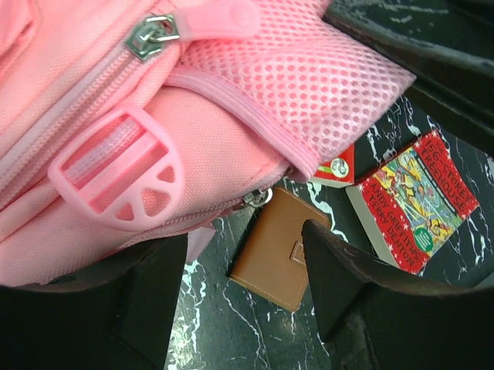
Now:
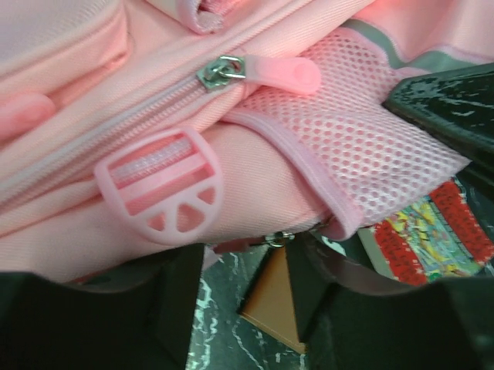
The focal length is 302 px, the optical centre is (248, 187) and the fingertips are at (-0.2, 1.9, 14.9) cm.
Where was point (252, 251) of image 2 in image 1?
[238, 214]
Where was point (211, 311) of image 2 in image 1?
[199, 276]
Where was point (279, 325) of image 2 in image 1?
[269, 286]
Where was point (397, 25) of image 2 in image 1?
out of view
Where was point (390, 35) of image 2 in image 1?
out of view
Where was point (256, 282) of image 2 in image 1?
[244, 244]
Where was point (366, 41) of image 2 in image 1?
out of view
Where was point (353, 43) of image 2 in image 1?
out of view
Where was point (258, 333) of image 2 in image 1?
[248, 294]
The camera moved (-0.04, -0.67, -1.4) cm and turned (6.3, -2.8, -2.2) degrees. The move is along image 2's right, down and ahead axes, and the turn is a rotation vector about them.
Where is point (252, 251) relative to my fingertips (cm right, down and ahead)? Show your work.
Same point in image 1: (238, 214)
Lens distortion: small
With the camera's turn undone = (238, 214) rotated by (-6.3, 2.8, 2.2) degrees = (251, 248)
Shift in y = 248 - 251 = -3 px, too small to triangulate
Depth by eye ≈ 31.2 cm
Right of the camera = (x - centre x) · depth / focal length = (252 - 248) · 31.2 / 302 = 0.4 cm
Down from the camera = (y - centre y) · depth / focal length = (251 - 187) · 31.2 / 302 = 6.6 cm
From the fingertips = (right, down, depth) - fingertips = (0.4, 6.6, 31.2) - (-0.2, 1.9, 14.9) = (0.6, 4.7, 16.3) cm
Is that point where the fingertips would close? no
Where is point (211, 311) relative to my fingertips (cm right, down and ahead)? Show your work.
Same point in image 1: (199, 276)
Lens distortion: small
With the camera's turn undone = (199, 276) rotated by (-6.3, 2.8, 2.2) degrees = (208, 311)
Shift in x = 208 - 211 = -3 px, too small to triangulate
Depth by eye ≈ 28.0 cm
Right of the camera = (x - centre x) · depth / focal length = (211 - 248) · 28.0 / 302 = -3.4 cm
Down from the camera = (y - centre y) · depth / focal length = (311 - 187) · 28.0 / 302 = 11.5 cm
From the fingertips = (right, down, depth) - fingertips = (-3.4, 11.5, 28.0) - (-0.2, 1.9, 14.9) = (-3.2, 9.6, 13.1) cm
Is that point where the fingertips would close? no
